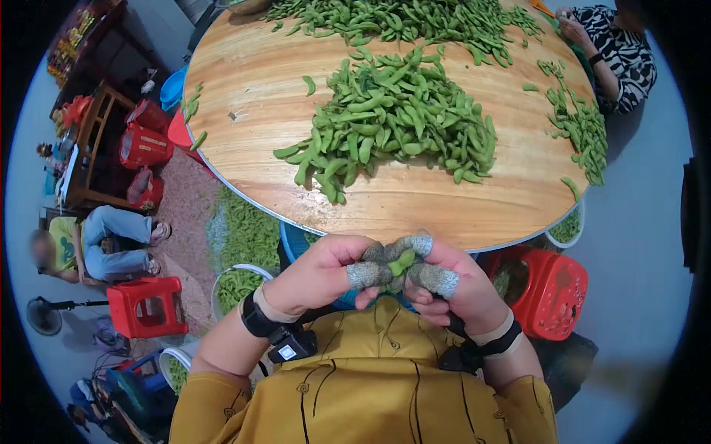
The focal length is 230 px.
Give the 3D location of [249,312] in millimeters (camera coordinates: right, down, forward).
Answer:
(-117, 110, 223)

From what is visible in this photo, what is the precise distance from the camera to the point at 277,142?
320 mm

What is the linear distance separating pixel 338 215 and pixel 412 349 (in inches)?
8.28

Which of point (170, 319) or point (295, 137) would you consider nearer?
point (295, 137)

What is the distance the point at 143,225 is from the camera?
1052 millimetres

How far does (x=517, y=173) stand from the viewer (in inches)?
11.24

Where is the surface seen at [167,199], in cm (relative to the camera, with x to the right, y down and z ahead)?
(-130.3, -11.7, 121.6)

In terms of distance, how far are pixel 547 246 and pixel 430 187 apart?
1289 mm

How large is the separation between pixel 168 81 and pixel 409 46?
1827 millimetres

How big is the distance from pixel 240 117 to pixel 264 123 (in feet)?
0.180

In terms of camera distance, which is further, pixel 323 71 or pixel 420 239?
pixel 323 71

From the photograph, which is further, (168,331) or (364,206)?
(168,331)

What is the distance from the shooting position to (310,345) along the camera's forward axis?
21.8cm

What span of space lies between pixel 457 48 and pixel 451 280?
42.4 centimetres

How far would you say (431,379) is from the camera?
188 millimetres

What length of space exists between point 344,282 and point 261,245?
972 millimetres

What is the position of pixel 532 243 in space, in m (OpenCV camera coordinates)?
(1.041, 0.162, 1.011)

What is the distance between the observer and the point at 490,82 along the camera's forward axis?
1.006ft

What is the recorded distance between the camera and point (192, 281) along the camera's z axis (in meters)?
1.121

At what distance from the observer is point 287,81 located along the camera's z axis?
33.6 cm

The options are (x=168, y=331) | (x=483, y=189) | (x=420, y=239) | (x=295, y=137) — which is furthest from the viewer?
(x=168, y=331)

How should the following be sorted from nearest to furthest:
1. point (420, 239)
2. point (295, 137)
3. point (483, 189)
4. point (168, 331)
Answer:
point (420, 239) < point (483, 189) < point (295, 137) < point (168, 331)

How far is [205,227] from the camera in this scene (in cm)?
115.5
